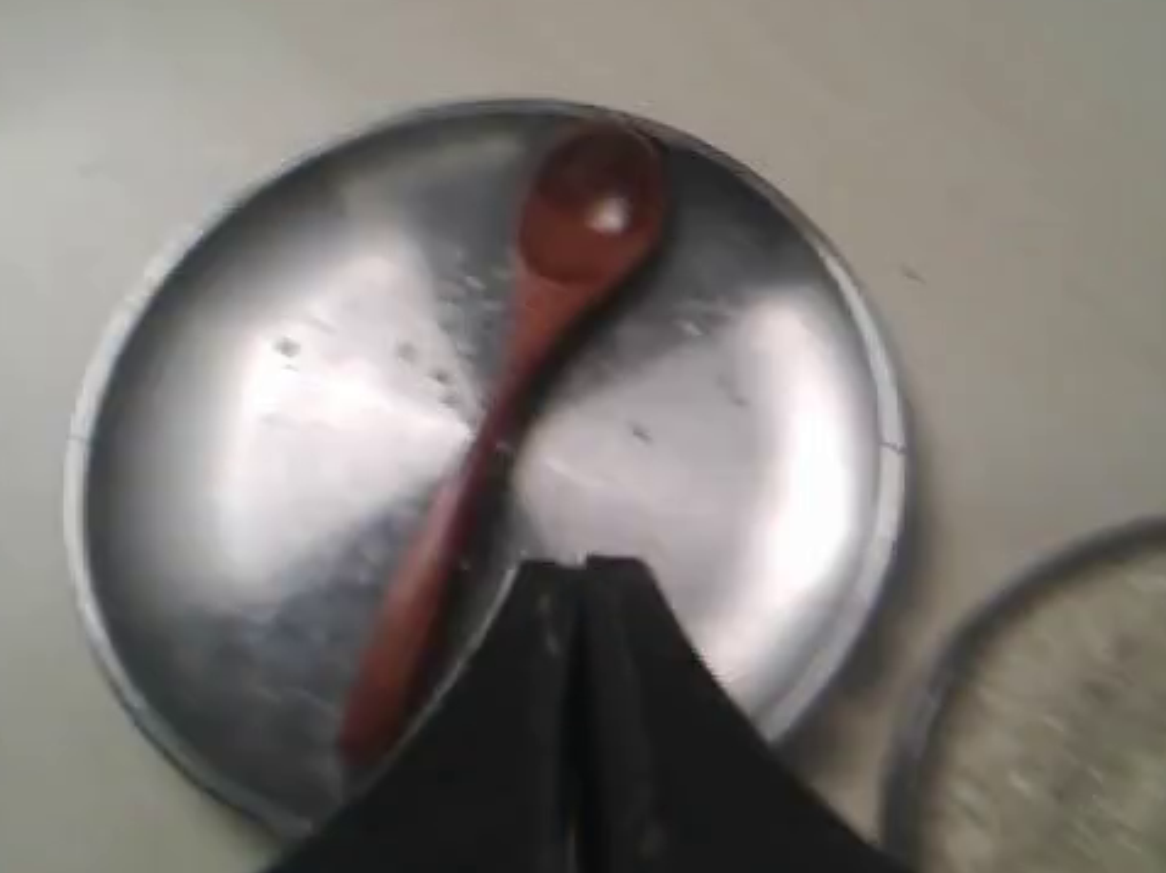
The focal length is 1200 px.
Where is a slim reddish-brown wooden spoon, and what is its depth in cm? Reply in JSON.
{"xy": [590, 226], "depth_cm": 32.2}
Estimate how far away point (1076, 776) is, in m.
0.227
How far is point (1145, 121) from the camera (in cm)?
35.8
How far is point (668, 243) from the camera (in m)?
0.326
